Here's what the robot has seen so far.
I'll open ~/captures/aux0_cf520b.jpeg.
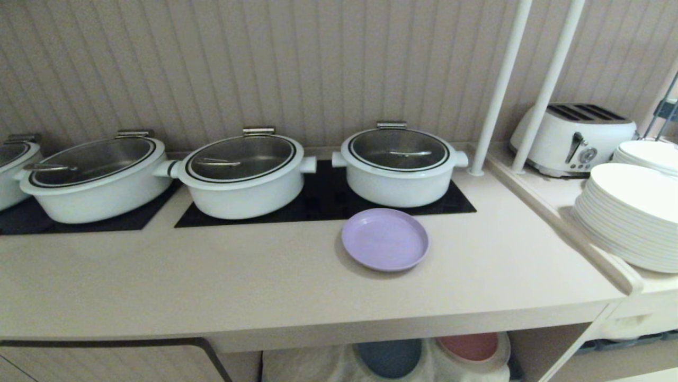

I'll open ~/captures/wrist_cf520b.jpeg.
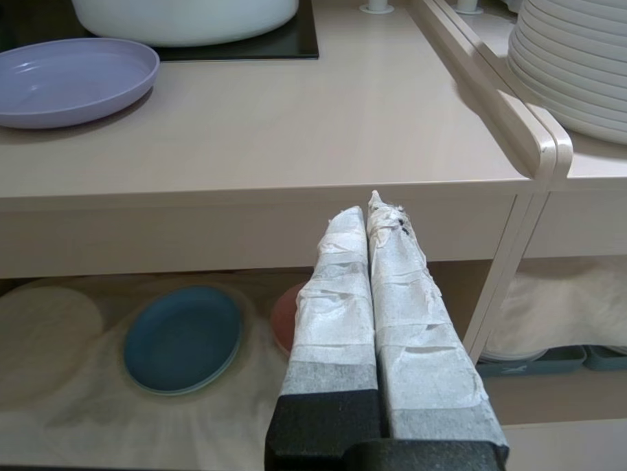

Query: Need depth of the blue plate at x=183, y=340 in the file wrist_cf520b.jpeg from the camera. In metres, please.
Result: 0.716 meters
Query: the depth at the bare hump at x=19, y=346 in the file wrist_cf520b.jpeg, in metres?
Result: 0.714 meters
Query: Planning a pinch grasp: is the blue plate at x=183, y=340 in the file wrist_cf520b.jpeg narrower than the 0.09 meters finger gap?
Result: no
